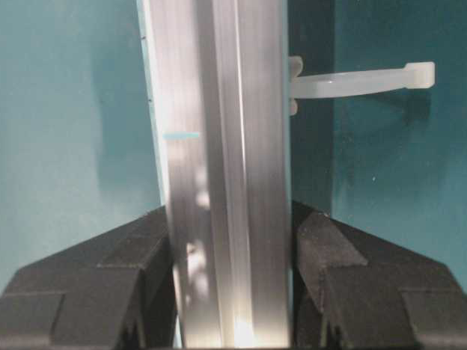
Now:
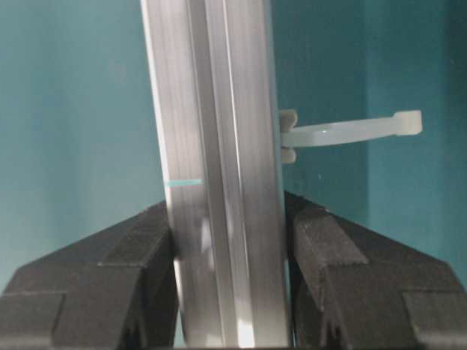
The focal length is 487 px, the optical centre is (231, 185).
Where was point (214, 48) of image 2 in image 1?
out of view
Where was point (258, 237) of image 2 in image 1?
moved
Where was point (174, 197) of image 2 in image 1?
moved
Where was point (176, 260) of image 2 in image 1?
moved
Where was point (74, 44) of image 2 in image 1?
out of view
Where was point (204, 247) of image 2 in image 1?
moved
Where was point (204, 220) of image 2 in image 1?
moved
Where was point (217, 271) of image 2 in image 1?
moved
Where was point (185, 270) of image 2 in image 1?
moved
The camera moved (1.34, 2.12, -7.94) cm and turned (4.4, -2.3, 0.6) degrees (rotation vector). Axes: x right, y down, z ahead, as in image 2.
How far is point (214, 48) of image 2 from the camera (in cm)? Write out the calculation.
In image 1: out of view, so can't triangulate
Estimated depth: about 10.8 cm
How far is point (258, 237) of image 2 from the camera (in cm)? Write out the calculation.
In image 1: it moved, so can't triangulate
Estimated depth: about 11.5 cm
